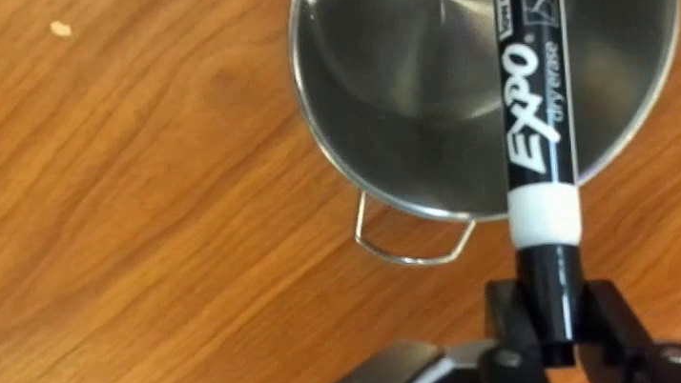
Find the distance between the spot at (x=37, y=125) and the camera.
a: 12.7 cm
b: 6.4 cm
c: 25.4 cm
Answer: c
Is the spot at (x=501, y=372) nearer the camera than the spot at (x=451, y=231), or is it the reverse?
a: the spot at (x=501, y=372)
b: the spot at (x=451, y=231)
Answer: a
Find the distance between the spot at (x=352, y=225) and the camera.
a: 27.3 cm
b: 12.5 cm
c: 59.6 cm
Answer: a
Which has the lower depth value, the spot at (x=15, y=65) or the spot at (x=464, y=185)?
a: the spot at (x=15, y=65)
b: the spot at (x=464, y=185)
Answer: b
Could you check if the spot at (x=362, y=10) is closer to the camera than 42 cm?
a: Yes
b: No
Answer: a
How far is the spot at (x=501, y=372) from the spot at (x=464, y=185)?
a: 9.8 cm
b: 21.5 cm
Answer: a
